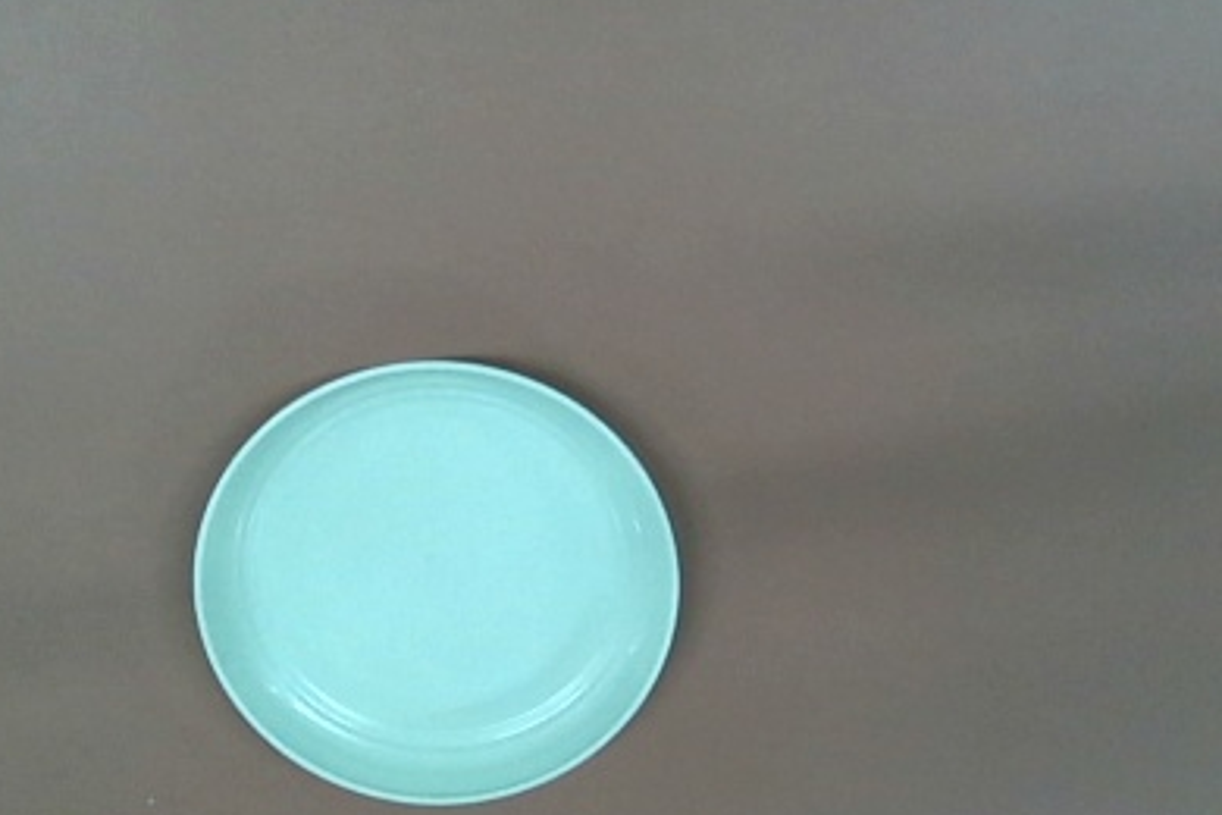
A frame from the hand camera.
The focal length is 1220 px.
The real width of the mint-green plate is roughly 19.8 cm.
